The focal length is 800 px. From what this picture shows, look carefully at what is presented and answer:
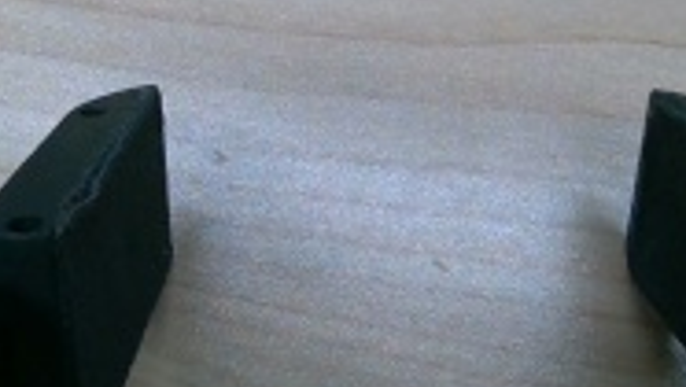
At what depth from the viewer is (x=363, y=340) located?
102 mm

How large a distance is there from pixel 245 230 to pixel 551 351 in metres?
0.04

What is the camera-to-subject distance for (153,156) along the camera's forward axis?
8.6cm

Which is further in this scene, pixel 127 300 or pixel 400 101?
pixel 400 101

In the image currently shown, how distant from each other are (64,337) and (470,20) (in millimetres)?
79

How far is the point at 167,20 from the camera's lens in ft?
0.40

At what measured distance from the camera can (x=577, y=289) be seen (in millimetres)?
105

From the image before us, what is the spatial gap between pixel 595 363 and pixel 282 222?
43 mm

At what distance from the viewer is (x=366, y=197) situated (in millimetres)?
110

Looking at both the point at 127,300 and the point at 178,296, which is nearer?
the point at 127,300

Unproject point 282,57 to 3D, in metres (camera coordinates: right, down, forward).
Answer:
(-0.009, -0.020, 0.119)

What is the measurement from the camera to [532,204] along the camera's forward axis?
4.32 inches

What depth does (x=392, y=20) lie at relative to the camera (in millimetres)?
122

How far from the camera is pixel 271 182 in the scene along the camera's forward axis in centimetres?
11.1

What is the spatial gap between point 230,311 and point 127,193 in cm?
2.9

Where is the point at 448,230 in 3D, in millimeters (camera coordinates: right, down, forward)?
(14, 5, 108)

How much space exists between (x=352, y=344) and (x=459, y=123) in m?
0.04

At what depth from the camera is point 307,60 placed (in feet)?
0.39

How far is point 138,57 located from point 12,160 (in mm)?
23

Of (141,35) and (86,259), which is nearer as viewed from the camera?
(86,259)

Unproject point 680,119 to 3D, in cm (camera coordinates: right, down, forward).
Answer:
(3.5, -0.8, 8.3)
